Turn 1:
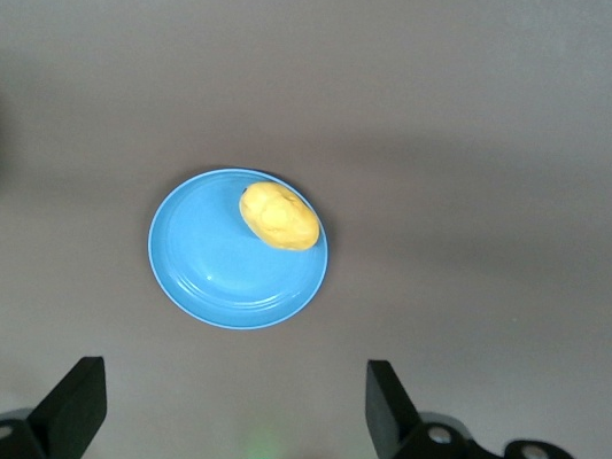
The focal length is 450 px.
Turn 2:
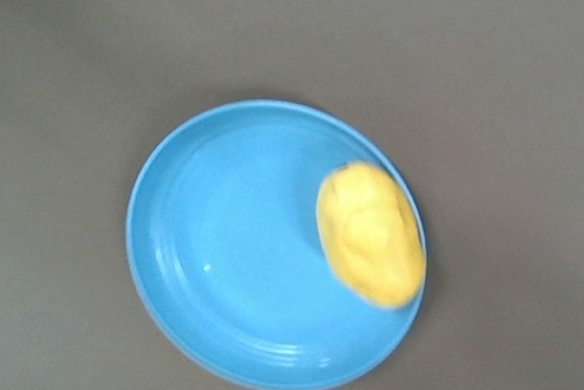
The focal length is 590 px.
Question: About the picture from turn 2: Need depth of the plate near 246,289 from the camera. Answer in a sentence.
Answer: It's roughly 403 millimetres from the lens.

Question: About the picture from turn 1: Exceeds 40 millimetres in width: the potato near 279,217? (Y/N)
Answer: Y

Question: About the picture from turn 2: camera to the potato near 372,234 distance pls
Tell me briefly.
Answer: 328 millimetres.

